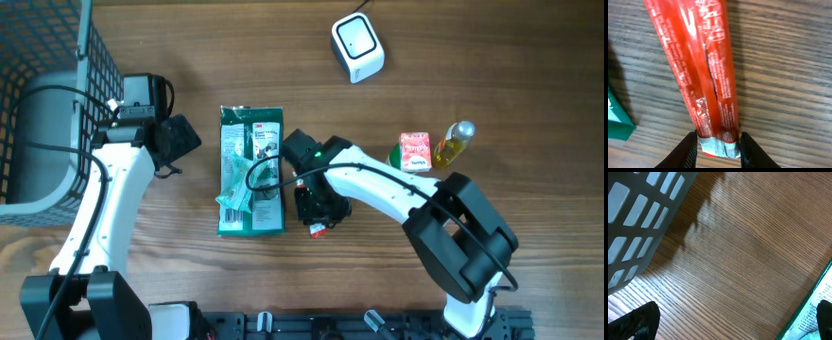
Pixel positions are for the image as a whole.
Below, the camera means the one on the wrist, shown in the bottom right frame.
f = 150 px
The side offset from the fingertips to the grey basket at column 631, row 214 works out to 0.092 m left.
The camera's distance to the grey basket at column 631, row 214 comes out to 0.129 m.
